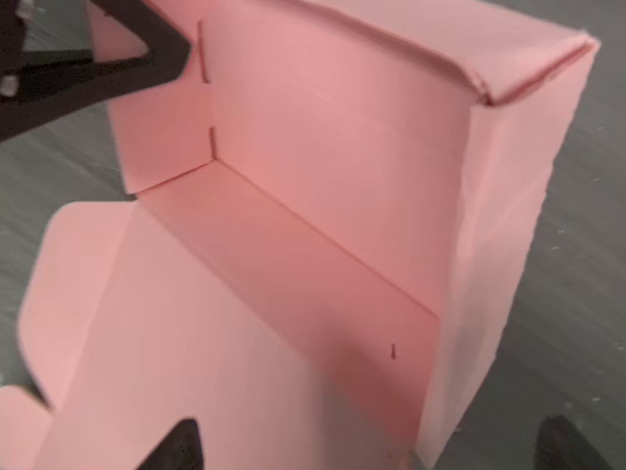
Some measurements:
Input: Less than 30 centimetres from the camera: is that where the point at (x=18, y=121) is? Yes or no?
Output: yes
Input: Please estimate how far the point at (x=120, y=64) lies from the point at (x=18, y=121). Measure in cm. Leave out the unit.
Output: 3.9
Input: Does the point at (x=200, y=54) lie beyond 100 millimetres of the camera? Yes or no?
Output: yes
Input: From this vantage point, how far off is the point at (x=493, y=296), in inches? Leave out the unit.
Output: 4.6
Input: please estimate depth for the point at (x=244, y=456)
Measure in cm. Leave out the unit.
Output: 17.0
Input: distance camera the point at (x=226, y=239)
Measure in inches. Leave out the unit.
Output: 7.8
